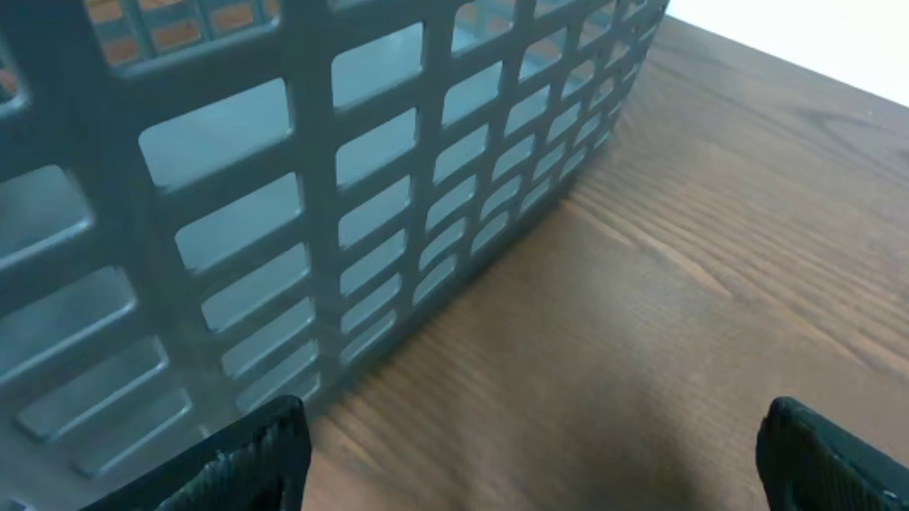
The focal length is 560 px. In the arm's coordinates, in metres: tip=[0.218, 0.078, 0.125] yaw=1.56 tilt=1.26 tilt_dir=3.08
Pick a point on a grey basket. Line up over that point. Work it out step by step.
Grey basket: pixel (299, 105)
Where the gripper would land: below the picture
Error right in the picture ~ -0.049 m
Error up in the picture ~ 0.048 m
Picture right, in the arm's axes = (cos(yaw), sin(yaw)) = (cos(1.56), sin(1.56)) = (0.011, 1.000)
Picture up, in the arm's axes = (-sin(yaw), cos(yaw)) = (-1.000, 0.011)
Move = error right * picture right + error up * picture up = -0.049 * (0.011, 1.000) + 0.048 * (-1.000, 0.011) = (-0.049, -0.048) m
Goal = tip + move = (0.218, 0.078) + (-0.049, -0.048) = (0.169, 0.030) m
Distance to move = sqrt((-0.049)**2 + (-0.048)**2) = 0.069 m
Lined up before moving (within 0.02 m)? 0.069 >= 0.02, so no
